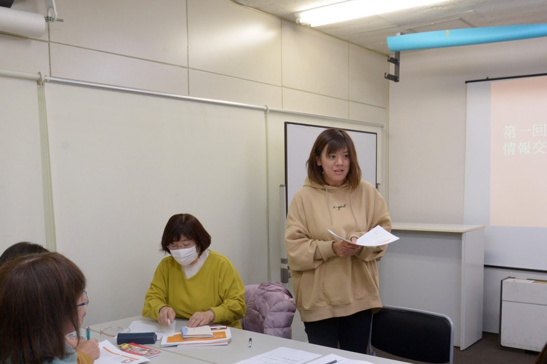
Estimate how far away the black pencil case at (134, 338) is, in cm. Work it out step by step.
Opposite edges: (116, 338), (157, 338)
Real size ≈ 18.0 cm
Apparent size = 157 - 116 = 41 px
Focal length ≈ 540 px
Distance = focal length * real size / apparent size = 540 * 18.0 / 41 = 237.1 cm
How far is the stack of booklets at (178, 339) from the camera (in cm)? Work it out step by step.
Opposite edges: (161, 340), (231, 335)
Real size ≈ 31.7 cm
Apparent size = sqrt((231 - 161)^2 + (340 - 335)^2) = 70 px
Distance = focal length * real size / apparent size = 540 * 31.7 / 70 = 244.5 cm
